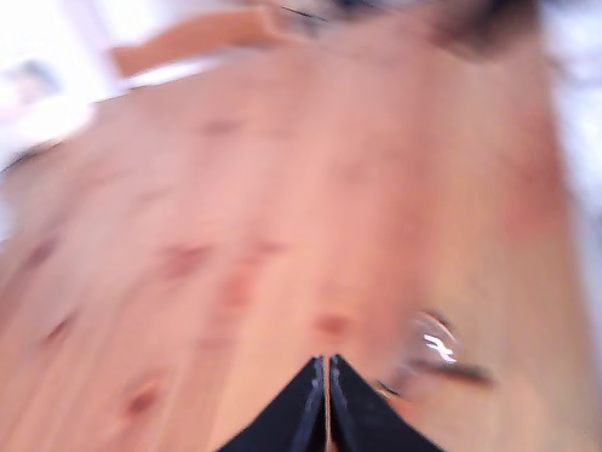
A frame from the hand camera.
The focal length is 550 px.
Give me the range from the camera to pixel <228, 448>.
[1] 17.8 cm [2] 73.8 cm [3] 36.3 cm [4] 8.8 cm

4

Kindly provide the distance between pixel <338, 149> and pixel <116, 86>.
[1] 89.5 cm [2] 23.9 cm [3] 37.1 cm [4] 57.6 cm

4

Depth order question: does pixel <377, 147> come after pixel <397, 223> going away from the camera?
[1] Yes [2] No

1

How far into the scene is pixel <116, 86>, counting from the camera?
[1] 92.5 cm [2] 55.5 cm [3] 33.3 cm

1

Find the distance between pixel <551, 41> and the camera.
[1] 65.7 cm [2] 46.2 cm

2

